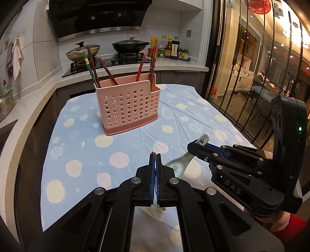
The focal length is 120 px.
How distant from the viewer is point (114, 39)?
0.983 m

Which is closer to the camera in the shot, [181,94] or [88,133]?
[88,133]

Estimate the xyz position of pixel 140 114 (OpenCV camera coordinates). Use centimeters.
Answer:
(-4.4, -3.5, 34.7)

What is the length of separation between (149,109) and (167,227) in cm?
31.6

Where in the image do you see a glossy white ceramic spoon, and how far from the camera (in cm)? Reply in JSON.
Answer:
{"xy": [181, 164], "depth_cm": 16.7}

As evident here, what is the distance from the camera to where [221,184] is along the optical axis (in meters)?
0.092

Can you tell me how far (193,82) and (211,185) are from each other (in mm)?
1036

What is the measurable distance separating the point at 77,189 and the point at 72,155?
0.340ft

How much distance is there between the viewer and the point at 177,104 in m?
0.494

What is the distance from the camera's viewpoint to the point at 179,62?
1.001 meters

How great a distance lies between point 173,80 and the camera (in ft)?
3.186

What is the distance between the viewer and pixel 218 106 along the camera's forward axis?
1145mm

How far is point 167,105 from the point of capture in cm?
48.1

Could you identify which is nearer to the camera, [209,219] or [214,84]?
[209,219]

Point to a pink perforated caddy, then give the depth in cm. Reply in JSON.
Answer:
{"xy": [129, 106], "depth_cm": 30.8}

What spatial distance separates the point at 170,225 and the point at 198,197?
0.554 ft

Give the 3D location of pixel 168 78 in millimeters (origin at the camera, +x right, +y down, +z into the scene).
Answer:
(111, -394, 938)

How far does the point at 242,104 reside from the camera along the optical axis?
2335mm

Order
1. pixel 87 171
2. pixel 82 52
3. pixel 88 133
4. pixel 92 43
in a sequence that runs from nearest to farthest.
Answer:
pixel 87 171 < pixel 88 133 < pixel 82 52 < pixel 92 43
